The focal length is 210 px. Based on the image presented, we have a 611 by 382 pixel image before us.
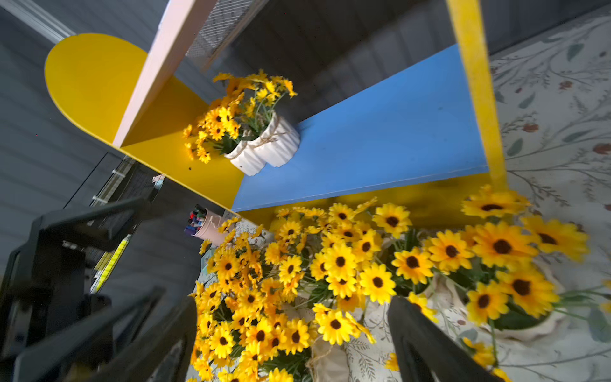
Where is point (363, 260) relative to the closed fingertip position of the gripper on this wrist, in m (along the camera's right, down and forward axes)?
(0.078, 0.029, 0.153)

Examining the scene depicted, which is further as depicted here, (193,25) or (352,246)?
(352,246)

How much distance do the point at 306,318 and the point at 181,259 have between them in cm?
64.7

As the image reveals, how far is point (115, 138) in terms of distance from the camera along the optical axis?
0.373 meters

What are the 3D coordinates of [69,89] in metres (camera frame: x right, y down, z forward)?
(-0.381, -0.152, 0.359)

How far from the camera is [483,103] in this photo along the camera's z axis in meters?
0.160

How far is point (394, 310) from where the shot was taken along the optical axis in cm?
9.3

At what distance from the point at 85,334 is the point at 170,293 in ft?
2.328

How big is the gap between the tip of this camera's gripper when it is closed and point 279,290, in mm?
277

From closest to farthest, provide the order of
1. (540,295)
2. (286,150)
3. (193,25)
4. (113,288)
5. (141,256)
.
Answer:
(540,295)
(193,25)
(286,150)
(113,288)
(141,256)

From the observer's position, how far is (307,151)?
43.8cm

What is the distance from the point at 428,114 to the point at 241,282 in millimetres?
399

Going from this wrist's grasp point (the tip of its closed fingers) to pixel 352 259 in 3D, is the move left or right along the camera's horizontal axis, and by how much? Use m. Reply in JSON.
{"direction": "right", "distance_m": 0.062}

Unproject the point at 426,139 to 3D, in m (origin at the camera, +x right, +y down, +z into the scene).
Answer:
(0.162, -0.055, 0.266)

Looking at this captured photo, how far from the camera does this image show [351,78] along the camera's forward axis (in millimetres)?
562

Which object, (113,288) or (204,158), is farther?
(113,288)

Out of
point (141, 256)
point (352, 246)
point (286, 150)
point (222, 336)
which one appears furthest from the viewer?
point (141, 256)

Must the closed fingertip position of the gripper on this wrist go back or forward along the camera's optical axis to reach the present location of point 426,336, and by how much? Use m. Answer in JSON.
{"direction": "back", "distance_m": 0.024}

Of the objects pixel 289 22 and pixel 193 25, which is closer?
pixel 193 25

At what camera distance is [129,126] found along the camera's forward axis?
32.3 centimetres

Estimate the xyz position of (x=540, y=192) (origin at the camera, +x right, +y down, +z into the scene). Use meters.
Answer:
(0.320, 0.006, 0.280)

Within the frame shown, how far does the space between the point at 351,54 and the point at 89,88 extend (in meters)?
0.534

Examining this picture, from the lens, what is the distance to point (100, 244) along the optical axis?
234 mm

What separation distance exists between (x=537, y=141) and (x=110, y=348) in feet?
1.811

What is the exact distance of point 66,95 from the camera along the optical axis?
1.166ft

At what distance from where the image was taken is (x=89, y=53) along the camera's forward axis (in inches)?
15.23

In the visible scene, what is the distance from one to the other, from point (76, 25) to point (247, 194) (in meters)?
0.724
